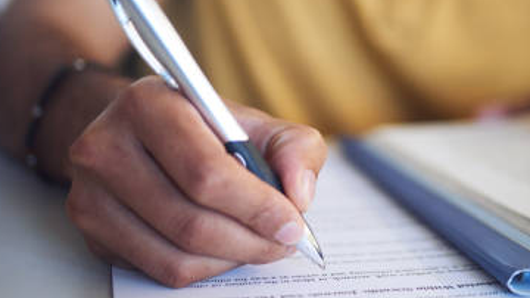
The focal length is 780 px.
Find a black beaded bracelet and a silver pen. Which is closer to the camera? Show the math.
Black beaded bracelet: at (44, 104), depth ≈ 37.5 cm
Silver pen: at (187, 78), depth ≈ 26.2 cm
Comparison: 26.2 < 37.5
Closer: silver pen
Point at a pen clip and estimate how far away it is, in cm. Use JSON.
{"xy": [134, 34], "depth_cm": 26.8}
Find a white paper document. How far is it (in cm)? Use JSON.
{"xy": [368, 291], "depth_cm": 27.7}
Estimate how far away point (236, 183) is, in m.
0.258
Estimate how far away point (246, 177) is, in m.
0.260
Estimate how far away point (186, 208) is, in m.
0.267
